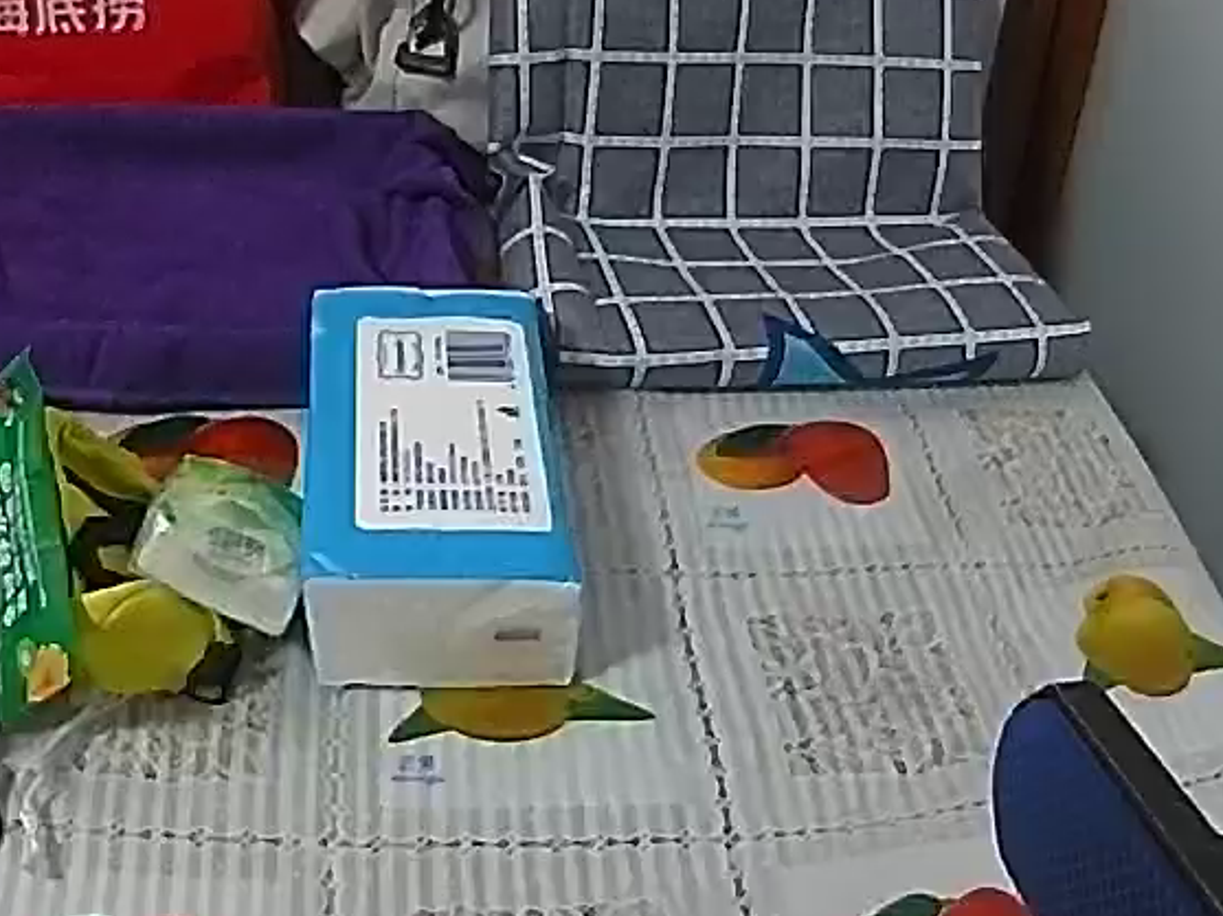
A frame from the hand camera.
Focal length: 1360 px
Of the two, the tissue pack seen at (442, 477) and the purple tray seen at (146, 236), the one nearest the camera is the tissue pack.
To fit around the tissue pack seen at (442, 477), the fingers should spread 9.1 cm.
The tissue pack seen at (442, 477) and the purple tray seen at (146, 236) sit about 28.2 cm from each other.
